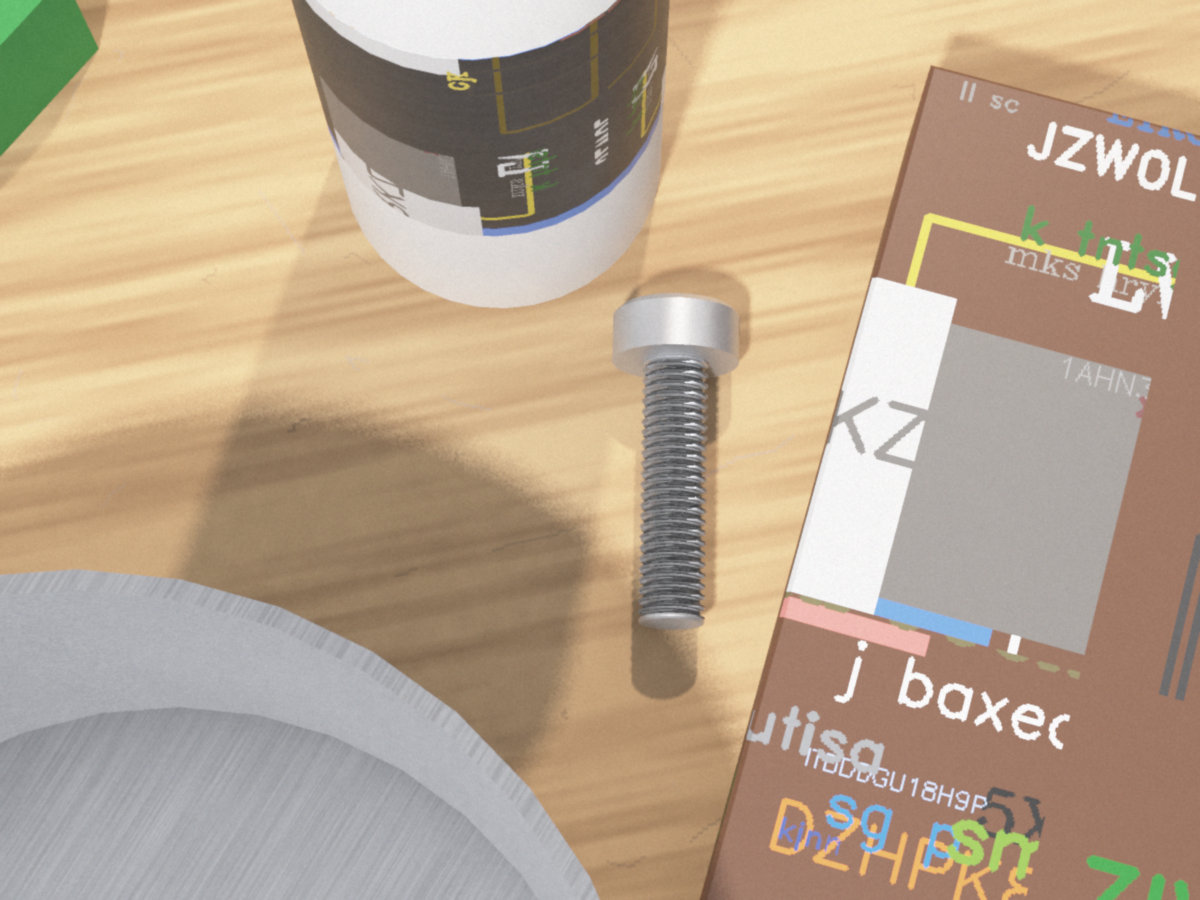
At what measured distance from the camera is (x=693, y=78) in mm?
484

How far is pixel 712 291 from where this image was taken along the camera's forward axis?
47.3cm

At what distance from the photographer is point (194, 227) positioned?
47.7 cm

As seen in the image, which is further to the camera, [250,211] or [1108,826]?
[250,211]

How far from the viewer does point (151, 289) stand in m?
0.474

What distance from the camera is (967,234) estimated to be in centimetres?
43.6

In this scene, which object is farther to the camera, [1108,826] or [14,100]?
[14,100]

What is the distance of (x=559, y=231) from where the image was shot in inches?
17.28

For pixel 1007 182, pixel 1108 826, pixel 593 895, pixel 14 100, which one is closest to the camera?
pixel 593 895

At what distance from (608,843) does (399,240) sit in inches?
4.44

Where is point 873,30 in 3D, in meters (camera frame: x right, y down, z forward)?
(0.052, -0.080, 0.486)

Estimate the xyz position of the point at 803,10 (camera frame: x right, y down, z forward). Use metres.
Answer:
(0.039, -0.084, 0.488)

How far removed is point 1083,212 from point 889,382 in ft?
0.150

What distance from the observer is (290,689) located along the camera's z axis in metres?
0.411

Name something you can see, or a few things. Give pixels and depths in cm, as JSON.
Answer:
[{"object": "bolt", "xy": [674, 439], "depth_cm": 45.0}]

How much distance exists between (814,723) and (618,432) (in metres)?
0.077

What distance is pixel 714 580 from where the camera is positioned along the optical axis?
0.460 metres

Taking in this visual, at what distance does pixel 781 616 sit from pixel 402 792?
77mm
